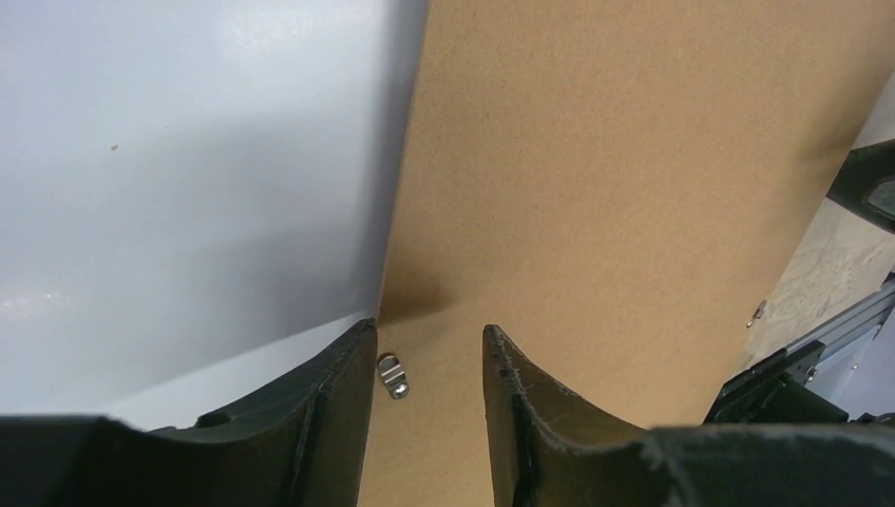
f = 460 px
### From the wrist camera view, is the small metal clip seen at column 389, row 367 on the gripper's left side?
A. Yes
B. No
A.

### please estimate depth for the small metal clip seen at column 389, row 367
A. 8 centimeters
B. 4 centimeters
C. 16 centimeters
C.

